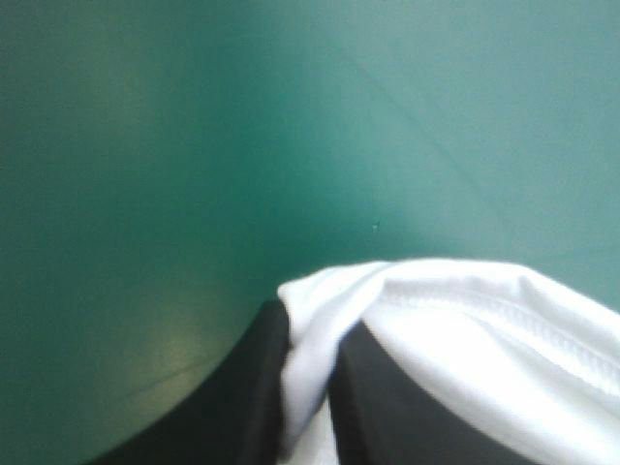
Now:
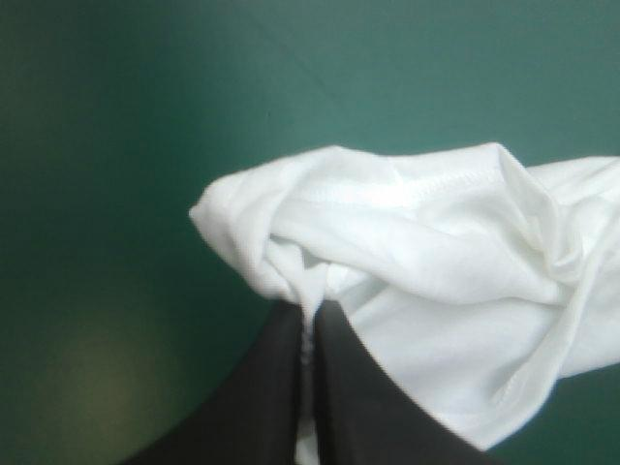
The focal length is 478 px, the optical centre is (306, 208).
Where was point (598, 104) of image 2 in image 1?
out of view
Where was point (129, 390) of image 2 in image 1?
out of view
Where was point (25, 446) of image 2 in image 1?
out of view
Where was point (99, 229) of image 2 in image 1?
[102, 388]
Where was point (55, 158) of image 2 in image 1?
[49, 275]
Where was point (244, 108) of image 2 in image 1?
[335, 216]
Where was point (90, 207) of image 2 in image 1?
[92, 354]
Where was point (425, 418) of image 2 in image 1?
on the gripper
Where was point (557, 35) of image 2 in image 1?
out of view
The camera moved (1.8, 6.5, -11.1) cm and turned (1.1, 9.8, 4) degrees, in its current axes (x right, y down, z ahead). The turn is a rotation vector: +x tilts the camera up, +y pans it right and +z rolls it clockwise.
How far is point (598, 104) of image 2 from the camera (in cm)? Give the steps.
Same point in image 1: out of view, so can't triangulate
Depth ≈ 28.7 cm
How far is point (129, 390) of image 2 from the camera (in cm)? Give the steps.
Same point in image 1: out of view, so can't triangulate
Depth ≈ 27.3 cm
